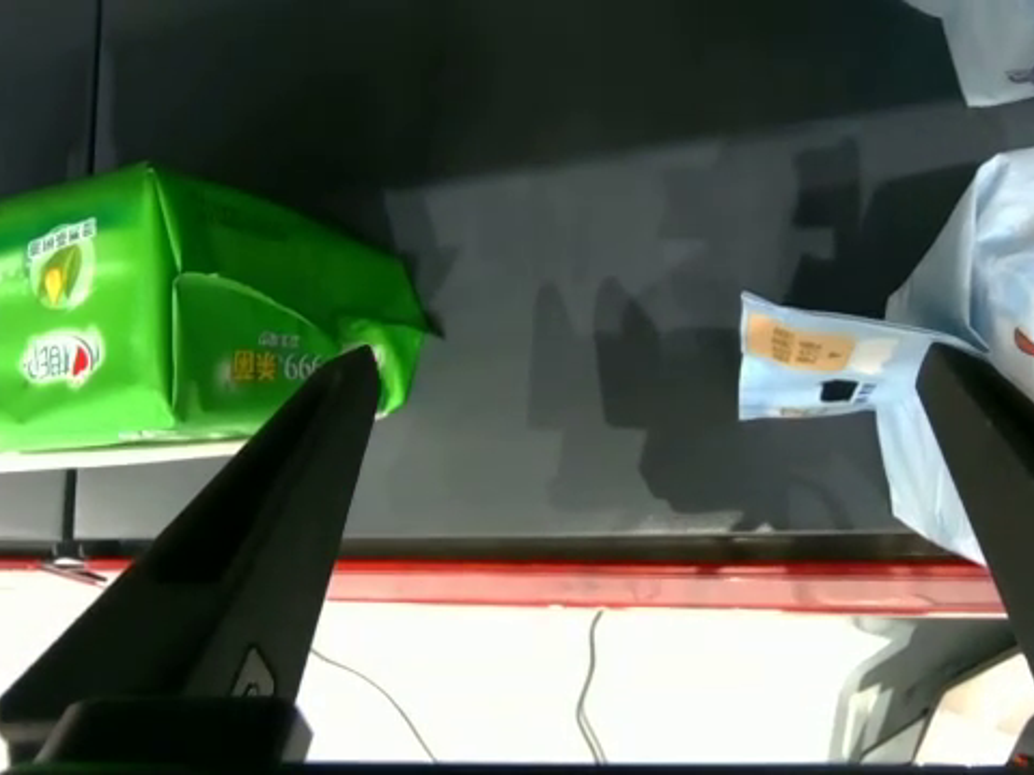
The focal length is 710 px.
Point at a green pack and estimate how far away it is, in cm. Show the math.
Position in the image: (134, 300)
Edges: (152, 167), (171, 440)
Apparent size = sqrt((171 - 152)**2 + (440 - 167)**2) = 274 px
True size ~ 6.4 cm
Depth = focal length * true size / apparent size = 710 * 6.4 / 274 = 16.6 cm
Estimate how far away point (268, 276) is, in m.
0.183
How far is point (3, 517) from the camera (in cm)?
29.6
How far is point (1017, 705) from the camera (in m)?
0.806
